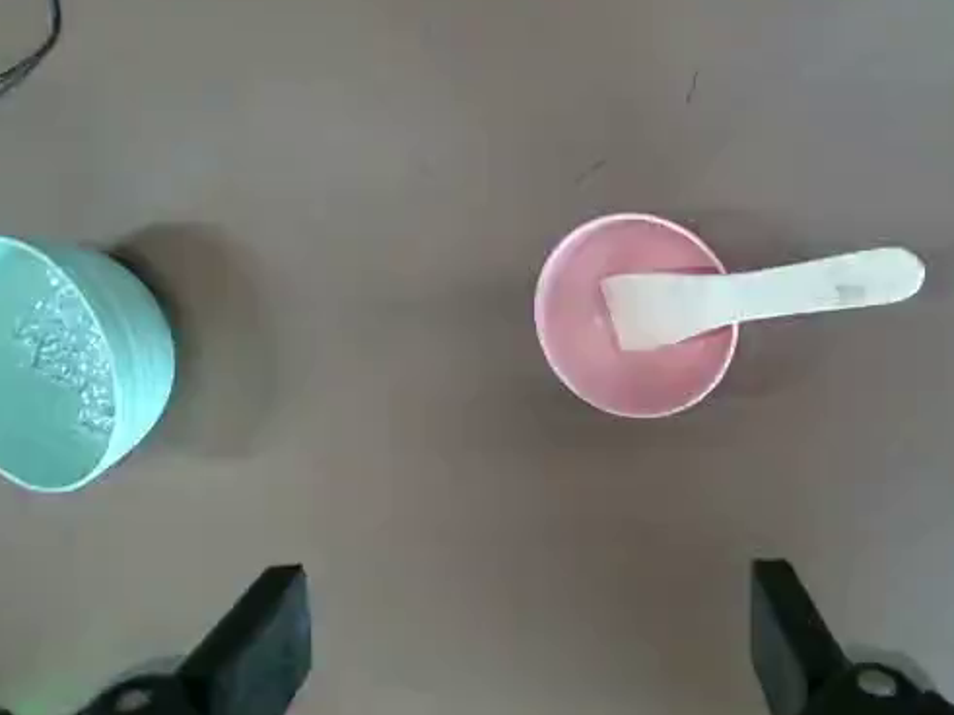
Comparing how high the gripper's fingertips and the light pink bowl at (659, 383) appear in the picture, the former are lower.
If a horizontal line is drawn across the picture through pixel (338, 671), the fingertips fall above it.
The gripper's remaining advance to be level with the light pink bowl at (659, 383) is 29.9 cm.
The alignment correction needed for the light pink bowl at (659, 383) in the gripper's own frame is 5.7 cm right and 3.0 cm down.
